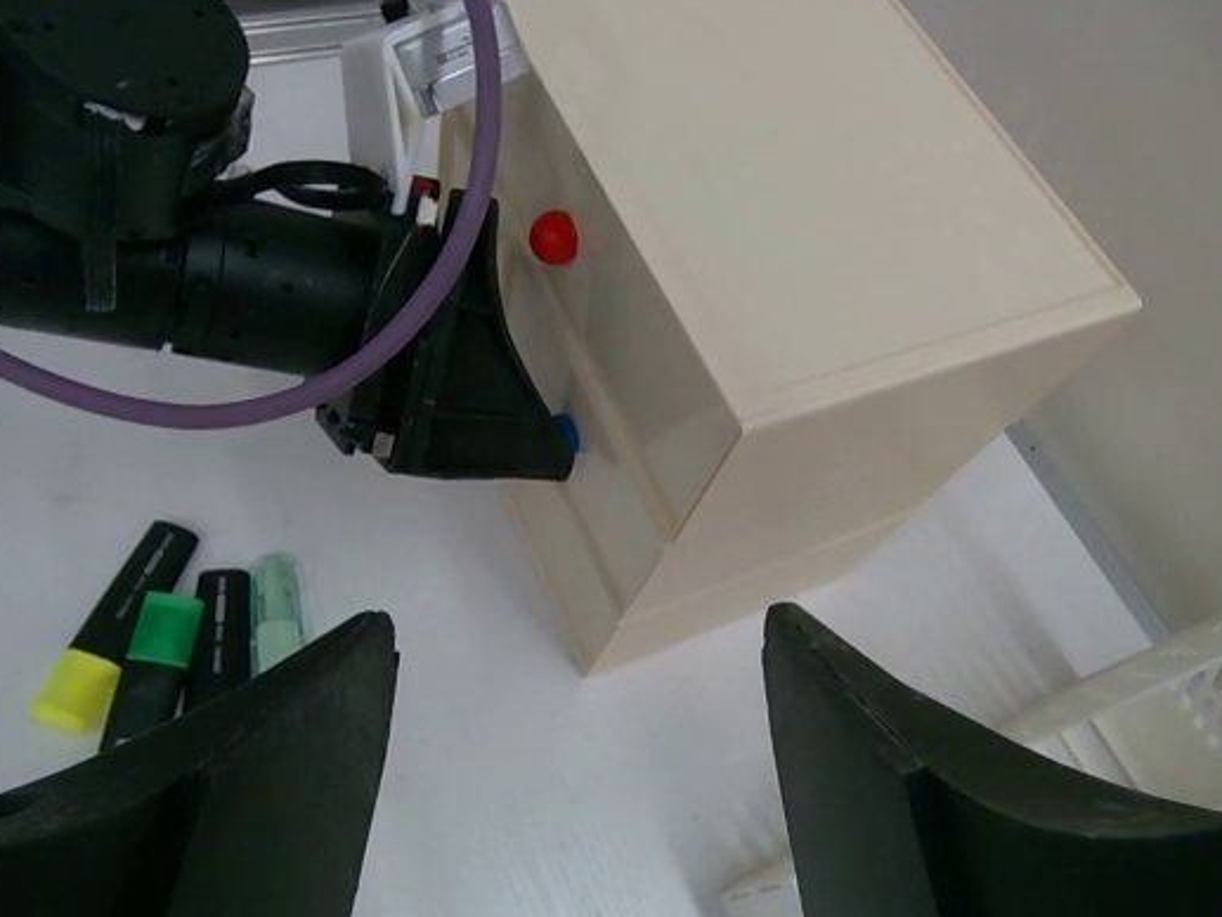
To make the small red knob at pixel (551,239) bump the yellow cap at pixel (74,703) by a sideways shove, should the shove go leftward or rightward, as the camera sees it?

Leftward

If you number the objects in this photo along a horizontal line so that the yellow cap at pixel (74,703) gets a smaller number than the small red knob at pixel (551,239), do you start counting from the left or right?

Left

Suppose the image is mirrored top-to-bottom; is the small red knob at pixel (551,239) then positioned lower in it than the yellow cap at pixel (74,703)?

Yes

